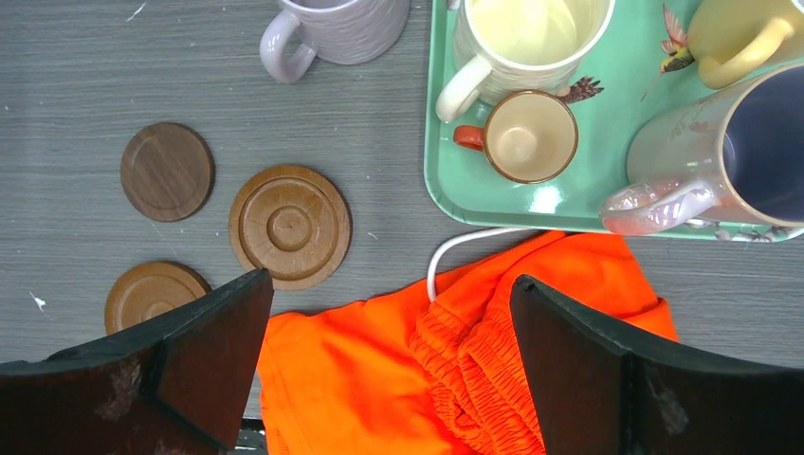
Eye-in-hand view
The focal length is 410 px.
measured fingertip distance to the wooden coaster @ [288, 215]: 23.3 cm
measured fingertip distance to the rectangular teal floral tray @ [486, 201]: 21.6 cm
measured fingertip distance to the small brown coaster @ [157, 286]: 31.4 cm
